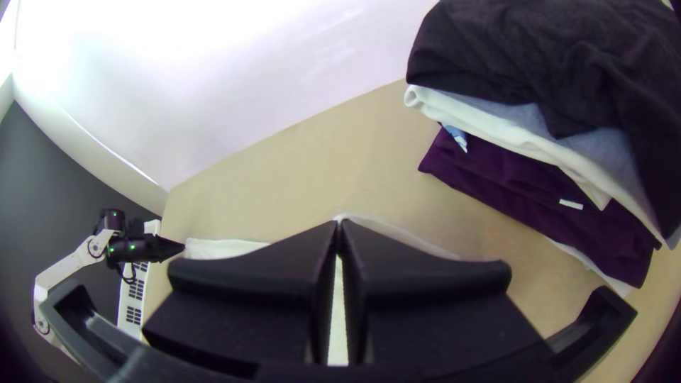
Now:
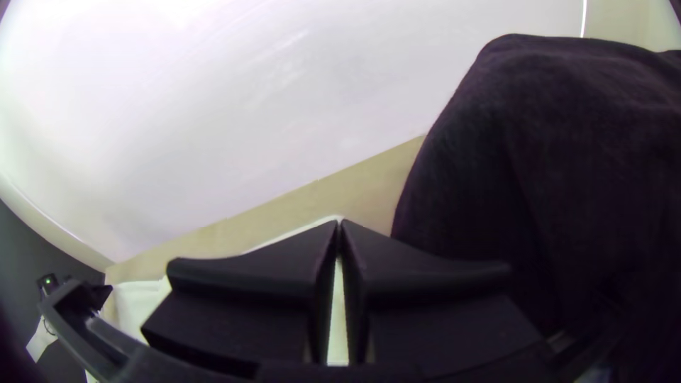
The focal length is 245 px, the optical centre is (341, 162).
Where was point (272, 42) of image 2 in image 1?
out of view
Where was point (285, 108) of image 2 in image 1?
[359, 43]
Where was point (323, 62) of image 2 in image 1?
[386, 13]
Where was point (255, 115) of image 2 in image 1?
[337, 48]
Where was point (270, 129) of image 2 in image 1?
[347, 58]
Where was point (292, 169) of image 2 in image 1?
[360, 92]
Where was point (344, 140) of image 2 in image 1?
[400, 72]
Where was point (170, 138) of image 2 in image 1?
[268, 62]
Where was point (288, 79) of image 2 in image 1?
[362, 23]
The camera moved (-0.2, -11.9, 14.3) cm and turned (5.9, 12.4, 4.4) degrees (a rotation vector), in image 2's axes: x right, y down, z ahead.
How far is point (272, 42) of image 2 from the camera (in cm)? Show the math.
Match in image 1: out of view, so can't triangulate
Depth ≈ 27.2 cm
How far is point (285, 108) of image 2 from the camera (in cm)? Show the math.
Match in image 1: (359, 43)
Lens distortion: too large to triangulate
Depth ≈ 34.7 cm
